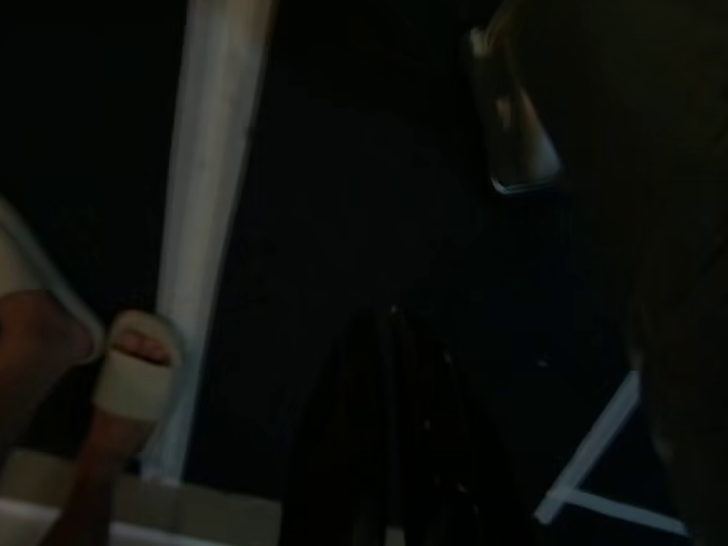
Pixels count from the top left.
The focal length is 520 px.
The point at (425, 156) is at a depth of 59cm.
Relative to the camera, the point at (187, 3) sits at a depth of 52cm.
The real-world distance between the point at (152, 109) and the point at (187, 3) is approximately 12cm.
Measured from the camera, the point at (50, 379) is 63cm away.
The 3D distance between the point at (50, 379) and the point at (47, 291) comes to 11cm.
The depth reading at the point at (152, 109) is 57cm.
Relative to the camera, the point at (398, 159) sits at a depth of 59cm.
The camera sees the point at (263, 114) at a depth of 57cm.
